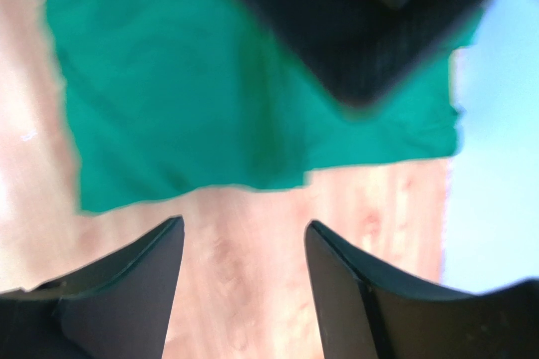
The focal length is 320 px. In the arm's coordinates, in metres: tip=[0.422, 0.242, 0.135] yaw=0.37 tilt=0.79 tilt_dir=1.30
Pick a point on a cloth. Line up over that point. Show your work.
Cloth: at (200, 110)
Where the gripper would land: (171, 170)
Gap right in the image: about 0.023 m
Gap up in the image: about 0.043 m
Image right, in the arm's axes = (cos(yaw), sin(yaw)) = (cos(0.37), sin(0.37)) = (0.932, 0.362)
Image up, in the arm's axes = (-sin(yaw), cos(yaw)) = (-0.362, 0.932)
Move = gap right * image right + gap up * image up = 0.023 * (0.932, 0.362) + 0.043 * (-0.362, 0.932) = (0.006, 0.048) m
New position = tip + move = (0.422, 0.242) + (0.006, 0.048) = (0.428, 0.290) m
Distance to move = sqrt(0.006^2 + 0.048^2) = 0.048 m
Lined up before moving (within 0.02 m)? 0.048 >= 0.02, so no
